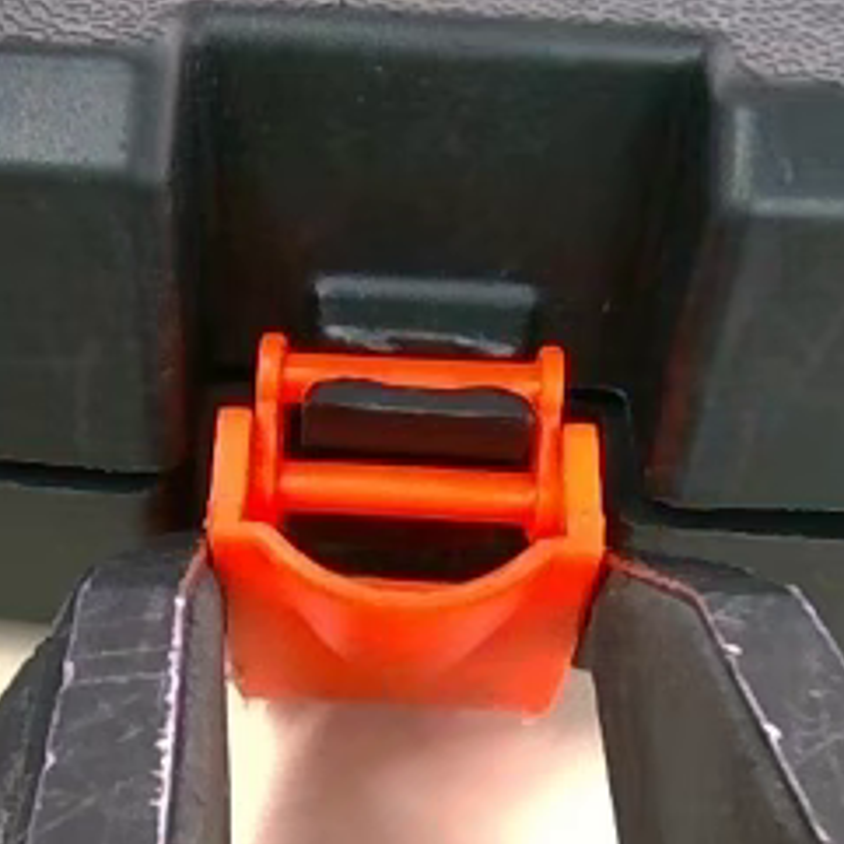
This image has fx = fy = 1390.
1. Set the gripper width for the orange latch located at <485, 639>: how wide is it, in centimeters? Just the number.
2.8
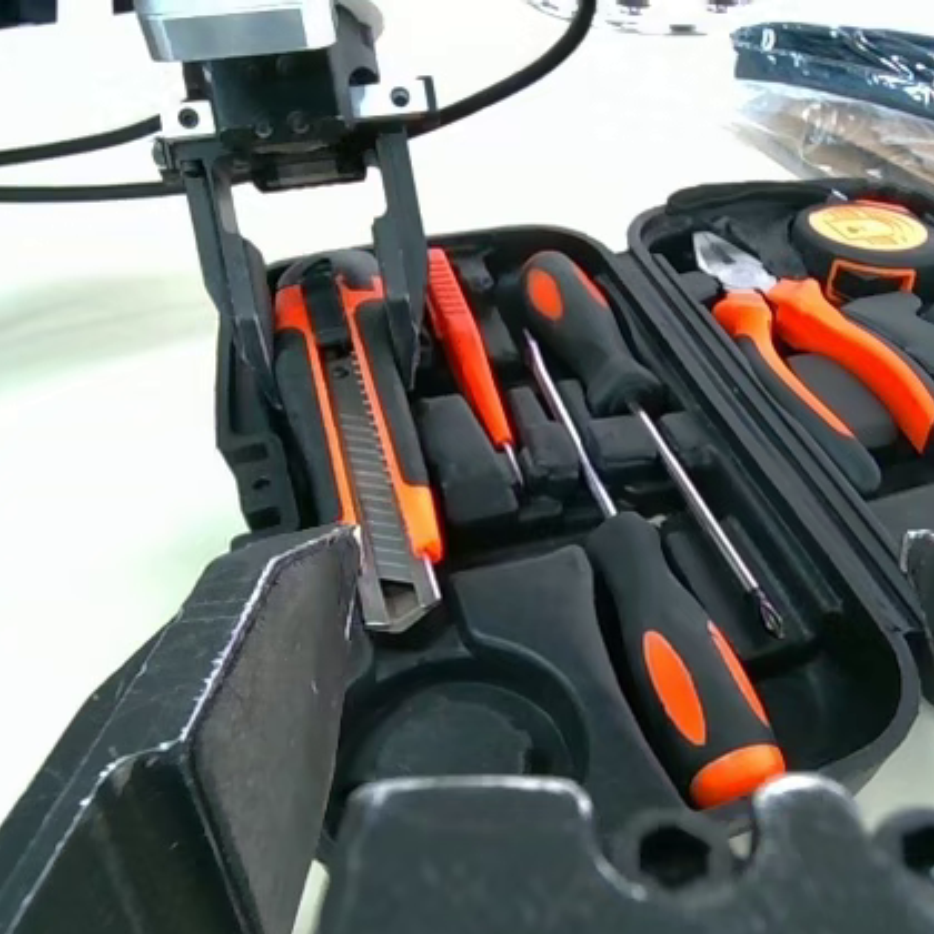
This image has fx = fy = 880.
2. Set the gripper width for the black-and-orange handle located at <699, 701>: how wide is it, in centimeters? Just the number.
2.4
